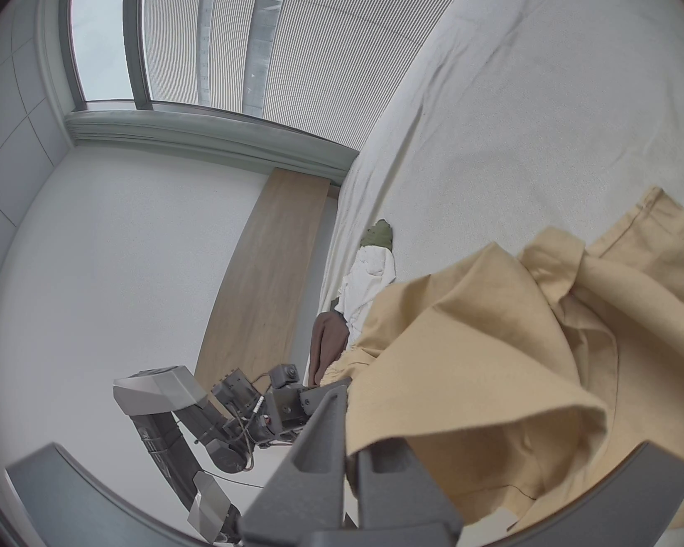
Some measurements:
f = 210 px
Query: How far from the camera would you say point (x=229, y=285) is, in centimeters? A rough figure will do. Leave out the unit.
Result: 96
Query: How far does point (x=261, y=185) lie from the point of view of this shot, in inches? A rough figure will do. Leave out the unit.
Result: 52
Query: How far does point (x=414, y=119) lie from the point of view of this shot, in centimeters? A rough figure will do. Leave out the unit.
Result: 46
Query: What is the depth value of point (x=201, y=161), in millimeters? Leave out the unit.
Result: 1255
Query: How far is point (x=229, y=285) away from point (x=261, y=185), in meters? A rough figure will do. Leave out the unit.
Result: 0.74
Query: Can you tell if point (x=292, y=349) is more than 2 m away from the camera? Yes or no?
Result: no
